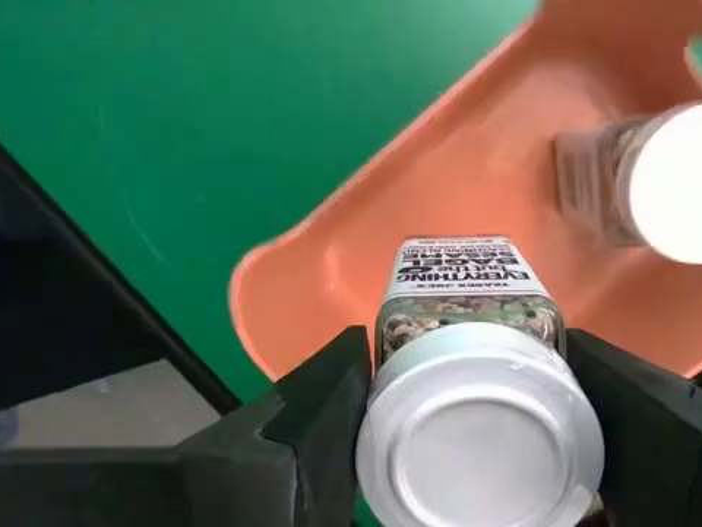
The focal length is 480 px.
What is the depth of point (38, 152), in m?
0.27
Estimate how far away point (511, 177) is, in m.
0.24
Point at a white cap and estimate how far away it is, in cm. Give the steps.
Location: (480, 453)
Edge pixels: (363, 424), (598, 424)
Apparent span = 598 - 363 = 235 px
Actual span ≈ 3.9 cm
Depth = focal length * actual span / apparent span = 480 * 3.9 / 235 = 8.0 cm
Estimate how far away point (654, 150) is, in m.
0.14
